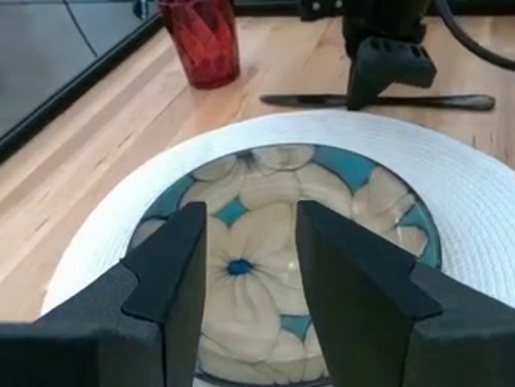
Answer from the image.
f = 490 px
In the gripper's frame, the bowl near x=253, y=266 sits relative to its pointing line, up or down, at 14.8 cm down.
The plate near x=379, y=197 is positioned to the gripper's right.
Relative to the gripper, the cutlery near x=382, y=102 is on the right.
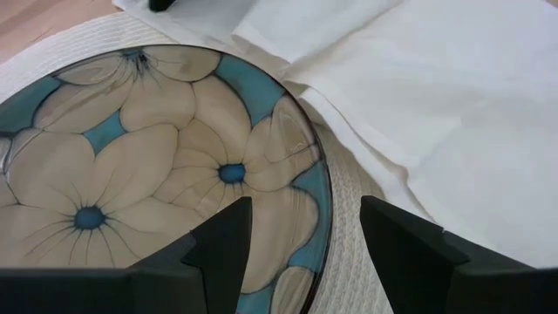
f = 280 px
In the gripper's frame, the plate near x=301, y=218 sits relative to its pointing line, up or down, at 2.0 cm down.
